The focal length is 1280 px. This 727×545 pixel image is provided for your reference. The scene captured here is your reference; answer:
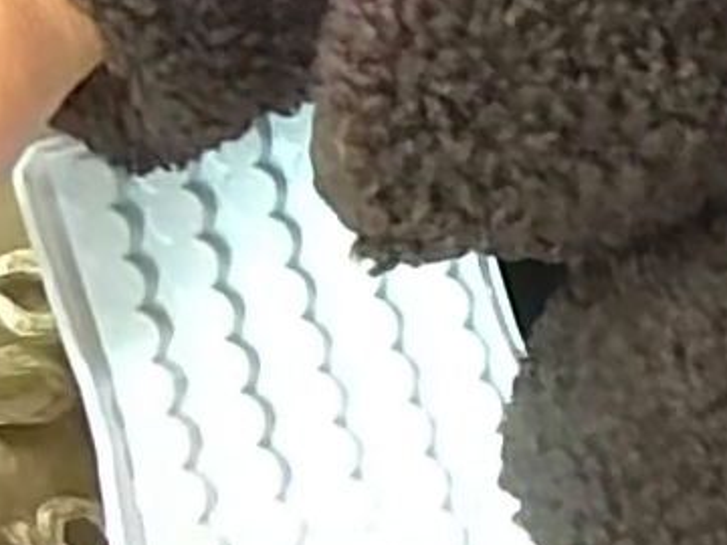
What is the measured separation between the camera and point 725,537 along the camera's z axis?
198mm

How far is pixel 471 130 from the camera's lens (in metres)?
0.190

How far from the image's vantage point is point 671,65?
0.579 ft

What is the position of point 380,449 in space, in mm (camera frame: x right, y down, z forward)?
(4, 37, 265)

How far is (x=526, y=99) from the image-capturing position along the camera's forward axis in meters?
0.185

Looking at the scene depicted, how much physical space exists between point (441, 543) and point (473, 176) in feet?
0.316

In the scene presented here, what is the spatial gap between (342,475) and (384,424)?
0.045ft

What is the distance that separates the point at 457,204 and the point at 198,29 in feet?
0.159

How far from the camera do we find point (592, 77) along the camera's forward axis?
18.0 centimetres

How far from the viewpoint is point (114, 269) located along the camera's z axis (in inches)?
10.67

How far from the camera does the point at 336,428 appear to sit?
265 mm

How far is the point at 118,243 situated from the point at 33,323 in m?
0.036

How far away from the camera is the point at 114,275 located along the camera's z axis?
271mm

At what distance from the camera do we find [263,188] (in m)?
0.273

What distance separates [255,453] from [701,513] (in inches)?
3.94

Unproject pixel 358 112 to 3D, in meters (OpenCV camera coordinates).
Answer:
(-0.001, -0.024, 0.192)

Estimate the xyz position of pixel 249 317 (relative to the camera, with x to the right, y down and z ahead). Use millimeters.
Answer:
(-24, 10, 271)
